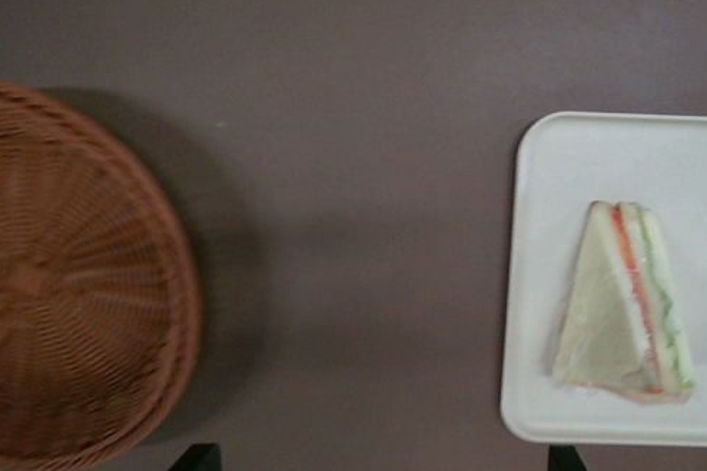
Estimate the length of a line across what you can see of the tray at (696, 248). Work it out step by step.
Physical size ≈ 26.5 cm
Edge pixels: (692, 444), (699, 118)
Size in the image = √((699 - 692)² + (444 - 118)²) = 326 px
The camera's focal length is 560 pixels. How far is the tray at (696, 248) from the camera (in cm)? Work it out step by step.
Depth = focal length × physical size / size in the image = 560 × 26.5 / 326 = 45.5 cm
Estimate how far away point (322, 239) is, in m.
0.432
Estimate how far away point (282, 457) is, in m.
0.481
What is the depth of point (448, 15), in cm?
39.0
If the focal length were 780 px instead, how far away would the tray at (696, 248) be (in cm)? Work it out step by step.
Depth = focal length × physical size / size in the image = 780 × 26.5 / 326 = 63.4 cm
